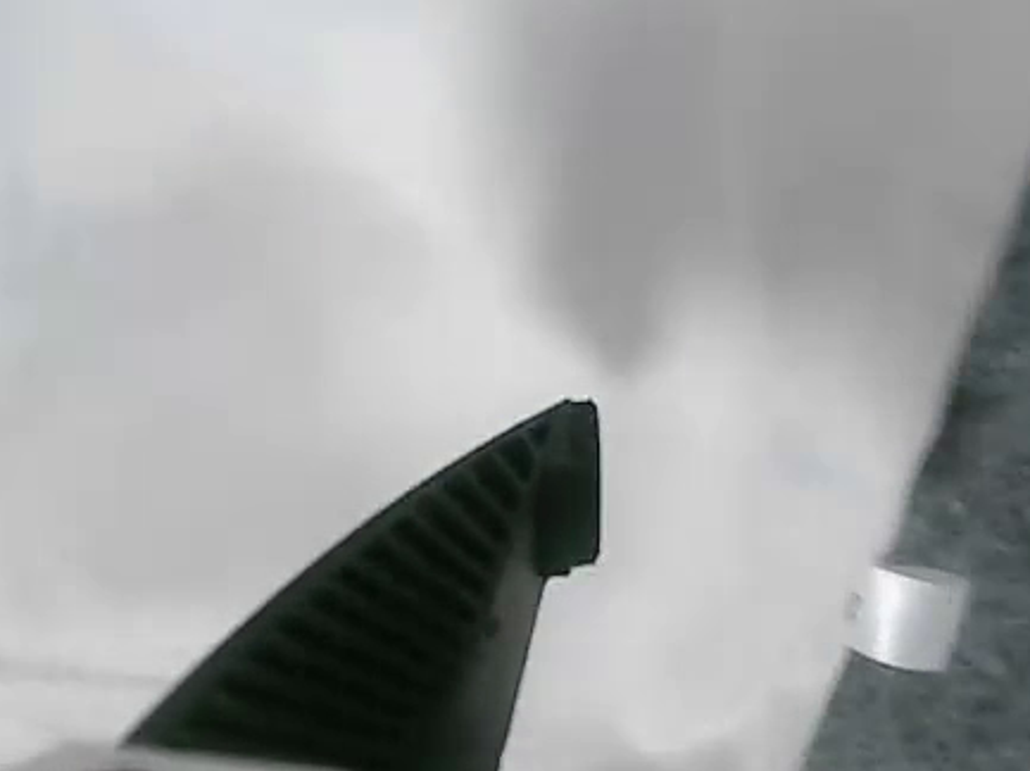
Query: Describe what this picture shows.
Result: A dark, ribbed, tapering gripper finger reaches over a pale, blurry white-grey surface, with a textured grey-green area and a small shiny white piece at the right edge.
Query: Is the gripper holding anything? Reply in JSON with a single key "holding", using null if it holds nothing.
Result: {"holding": null}
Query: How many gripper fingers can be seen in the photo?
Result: One
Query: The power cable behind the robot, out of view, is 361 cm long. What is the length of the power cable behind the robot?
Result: 361 cm
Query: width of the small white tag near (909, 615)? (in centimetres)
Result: about 1.5 centimeters
